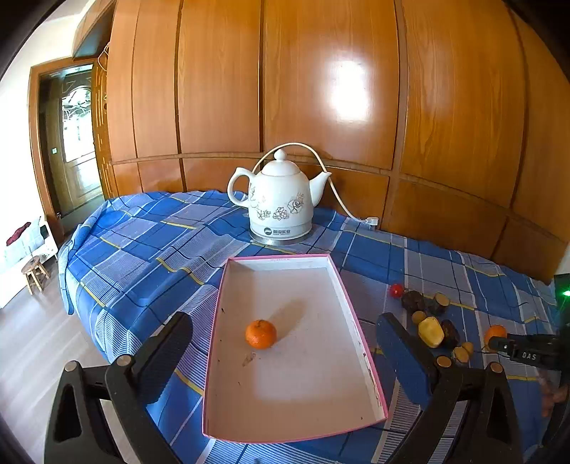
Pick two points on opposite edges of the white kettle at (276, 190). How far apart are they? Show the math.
Real span ≈ 18.8 cm
Edge pixels: (254, 237), (291, 161)
Span in the image = √((291 − 254)² + (237 − 161)²) = 85 px
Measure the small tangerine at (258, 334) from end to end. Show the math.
Real span ≈ 4.0 cm
Edge pixels: (244, 334), (277, 334)
Span in the image = 277 − 244 = 33 px
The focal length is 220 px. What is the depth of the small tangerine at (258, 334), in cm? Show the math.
Depth = focal length × real span / span in the image = 220 × 4.0 / 33 = 26.7 cm
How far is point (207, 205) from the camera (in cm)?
68.0
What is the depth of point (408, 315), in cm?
30.6
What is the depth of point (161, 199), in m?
0.73
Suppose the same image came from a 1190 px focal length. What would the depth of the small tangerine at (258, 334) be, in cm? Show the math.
Depth = focal length × real span / span in the image = 1190 × 4.0 / 33 = 144.2 cm
